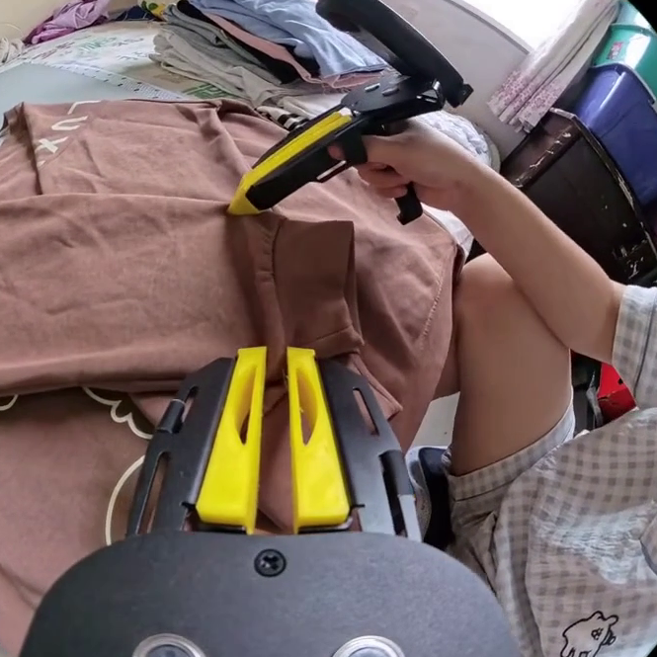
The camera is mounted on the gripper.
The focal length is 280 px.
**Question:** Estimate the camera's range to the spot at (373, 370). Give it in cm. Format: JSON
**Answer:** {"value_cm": 24.5}

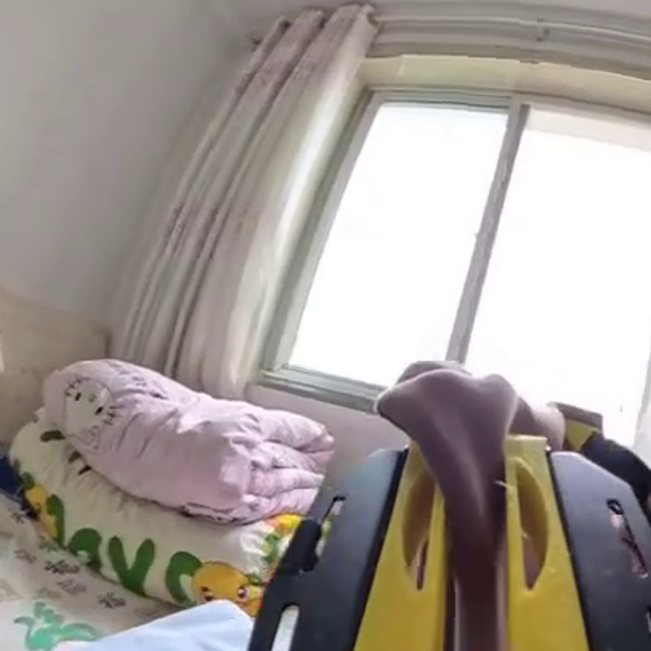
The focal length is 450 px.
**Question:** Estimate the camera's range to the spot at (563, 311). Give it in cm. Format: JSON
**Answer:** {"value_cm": 160.0}

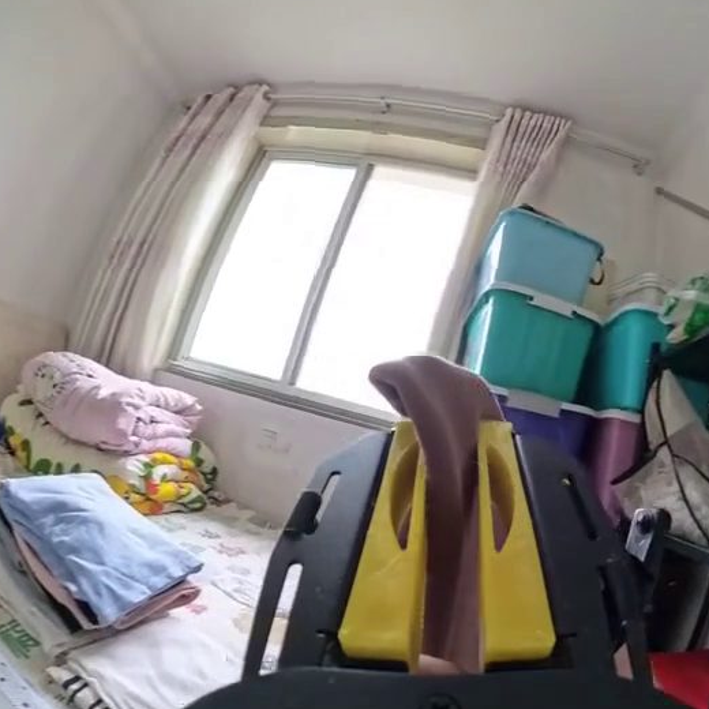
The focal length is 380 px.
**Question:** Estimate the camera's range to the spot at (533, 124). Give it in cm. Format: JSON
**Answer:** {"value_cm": 188.8}

